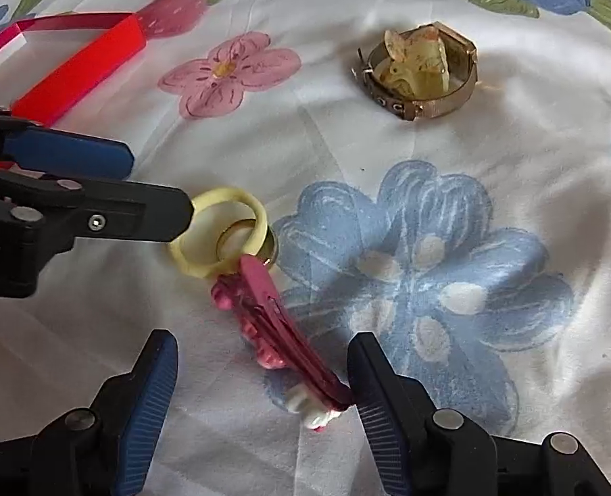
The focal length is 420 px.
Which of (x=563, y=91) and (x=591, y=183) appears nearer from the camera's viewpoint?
(x=591, y=183)

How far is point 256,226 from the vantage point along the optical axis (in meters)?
0.14

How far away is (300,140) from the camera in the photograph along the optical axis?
0.565ft

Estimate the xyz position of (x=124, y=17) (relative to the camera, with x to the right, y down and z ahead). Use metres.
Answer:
(-0.124, -0.162, 0.238)

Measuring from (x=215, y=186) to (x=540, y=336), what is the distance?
13.3 centimetres

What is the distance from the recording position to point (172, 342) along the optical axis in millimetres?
109

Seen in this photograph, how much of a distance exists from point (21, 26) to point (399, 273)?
0.42 metres

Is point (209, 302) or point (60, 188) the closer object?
point (60, 188)

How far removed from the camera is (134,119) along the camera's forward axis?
19.8 cm

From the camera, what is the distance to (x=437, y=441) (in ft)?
0.24

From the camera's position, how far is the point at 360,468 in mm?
99

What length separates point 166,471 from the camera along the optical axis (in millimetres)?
96

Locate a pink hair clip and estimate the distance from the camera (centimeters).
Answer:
(274, 334), 11.5 centimeters

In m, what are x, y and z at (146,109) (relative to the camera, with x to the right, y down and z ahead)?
(-0.085, -0.075, 0.202)

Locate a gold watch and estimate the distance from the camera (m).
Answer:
(447, 103), 0.168 m

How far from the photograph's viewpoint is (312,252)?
142 millimetres

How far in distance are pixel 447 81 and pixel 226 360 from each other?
146 mm

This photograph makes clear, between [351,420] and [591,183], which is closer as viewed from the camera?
[351,420]

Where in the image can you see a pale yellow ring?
(207, 239)

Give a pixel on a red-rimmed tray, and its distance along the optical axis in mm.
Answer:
[75, 67], 206 mm

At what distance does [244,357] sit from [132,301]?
46 mm
